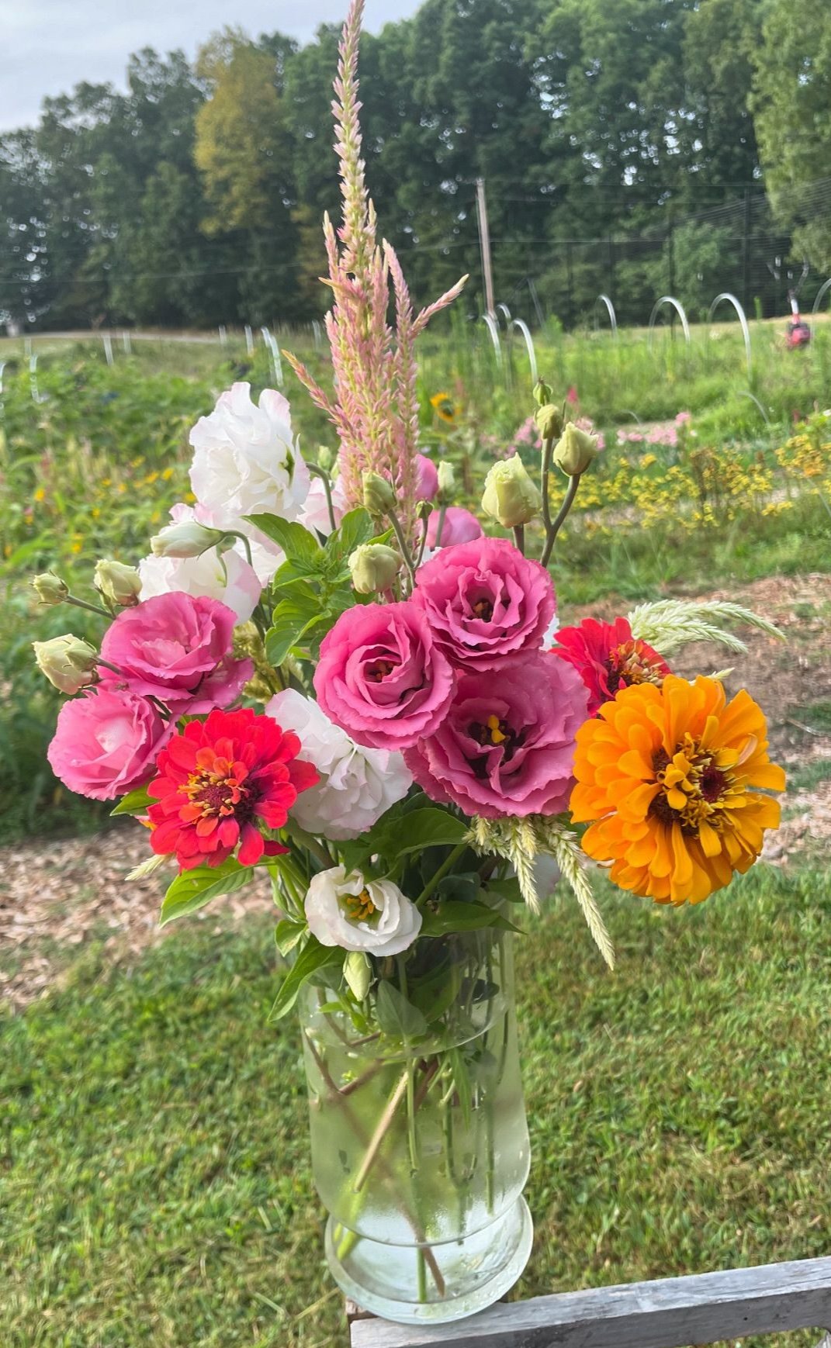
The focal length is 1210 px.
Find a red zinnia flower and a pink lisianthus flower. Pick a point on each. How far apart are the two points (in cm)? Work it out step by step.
Red zinnia flower: pixel (226, 789), depth ≈ 53.2 cm
Pink lisianthus flower: pixel (505, 741), depth ≈ 56.2 cm
Difference in the image plane ≈ 12.7 cm
Depth difference = 56.2 - 53.2 = 3.0 cm
Total distance = √(difference in the image plane² + depth difference²) = √(12.7² + 3.0²) = 13.0 cm
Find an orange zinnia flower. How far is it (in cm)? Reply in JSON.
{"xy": [676, 787], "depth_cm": 51.7}
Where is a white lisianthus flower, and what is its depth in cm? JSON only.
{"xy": [339, 772], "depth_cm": 57.6}
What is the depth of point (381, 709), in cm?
51.5
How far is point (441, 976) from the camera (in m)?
0.708
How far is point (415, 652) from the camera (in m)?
0.529
